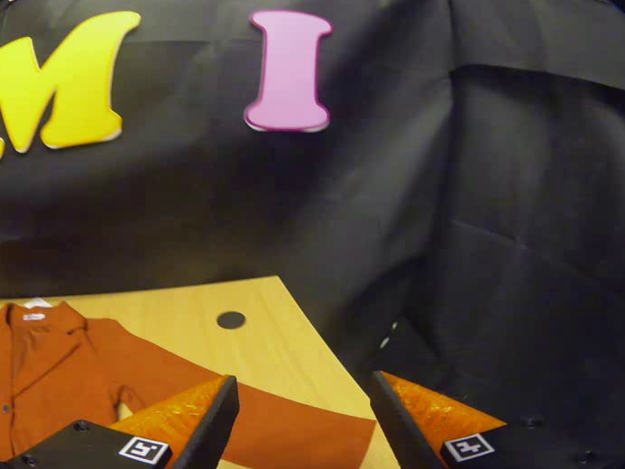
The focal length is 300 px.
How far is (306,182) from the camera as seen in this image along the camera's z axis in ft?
1.921

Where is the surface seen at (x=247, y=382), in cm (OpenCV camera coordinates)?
(-9.2, 23.9, 35.5)

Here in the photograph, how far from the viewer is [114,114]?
35.4 cm

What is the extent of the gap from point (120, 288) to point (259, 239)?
0.338 metres

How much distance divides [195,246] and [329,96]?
43.6 centimetres

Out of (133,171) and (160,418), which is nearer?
(160,418)

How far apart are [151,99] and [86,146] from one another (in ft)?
0.460

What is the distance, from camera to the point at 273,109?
0.480m

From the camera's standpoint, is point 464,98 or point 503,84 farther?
point 464,98

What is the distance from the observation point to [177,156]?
44.2 cm

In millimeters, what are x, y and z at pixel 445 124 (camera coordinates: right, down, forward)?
(327, -313, 616)

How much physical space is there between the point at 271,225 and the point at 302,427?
17.19 inches

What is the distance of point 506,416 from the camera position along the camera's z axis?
42.4 centimetres

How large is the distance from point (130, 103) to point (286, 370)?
0.546 meters

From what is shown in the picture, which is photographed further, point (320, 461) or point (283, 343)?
point (283, 343)

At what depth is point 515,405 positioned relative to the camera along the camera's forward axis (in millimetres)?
417

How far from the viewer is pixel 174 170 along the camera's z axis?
45.1 cm

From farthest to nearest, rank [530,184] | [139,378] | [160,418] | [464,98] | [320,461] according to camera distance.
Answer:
[464,98] → [530,184] → [139,378] → [320,461] → [160,418]

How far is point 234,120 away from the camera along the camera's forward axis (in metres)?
0.460

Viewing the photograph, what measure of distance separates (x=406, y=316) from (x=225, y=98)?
78.1cm

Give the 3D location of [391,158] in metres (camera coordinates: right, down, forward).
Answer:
(0.182, -0.199, 0.626)

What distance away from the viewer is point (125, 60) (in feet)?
1.047

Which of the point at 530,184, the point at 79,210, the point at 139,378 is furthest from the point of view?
the point at 530,184
